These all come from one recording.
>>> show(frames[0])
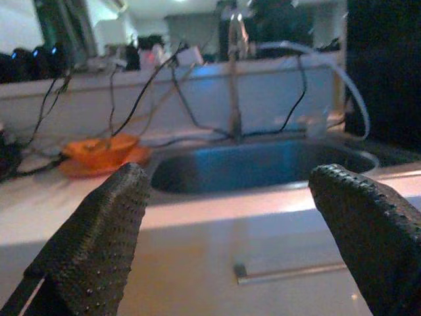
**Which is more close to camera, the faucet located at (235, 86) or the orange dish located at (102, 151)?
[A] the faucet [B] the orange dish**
B

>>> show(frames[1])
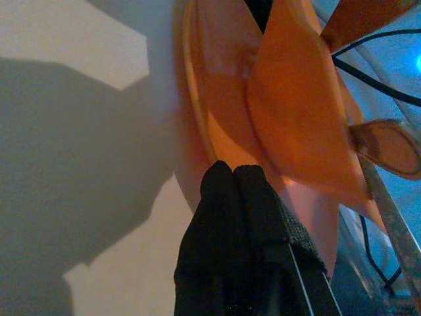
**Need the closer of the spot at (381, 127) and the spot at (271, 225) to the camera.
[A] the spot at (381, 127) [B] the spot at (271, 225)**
B

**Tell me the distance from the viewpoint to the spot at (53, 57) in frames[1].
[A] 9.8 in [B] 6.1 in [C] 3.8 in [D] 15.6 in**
C

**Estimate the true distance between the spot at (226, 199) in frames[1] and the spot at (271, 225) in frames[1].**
0.5 in

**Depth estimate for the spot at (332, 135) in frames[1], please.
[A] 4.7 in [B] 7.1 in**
A

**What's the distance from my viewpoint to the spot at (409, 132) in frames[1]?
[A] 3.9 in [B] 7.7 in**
A

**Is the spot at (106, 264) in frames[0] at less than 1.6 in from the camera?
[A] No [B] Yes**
A

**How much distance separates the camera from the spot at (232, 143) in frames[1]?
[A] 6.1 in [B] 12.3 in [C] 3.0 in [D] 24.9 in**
A

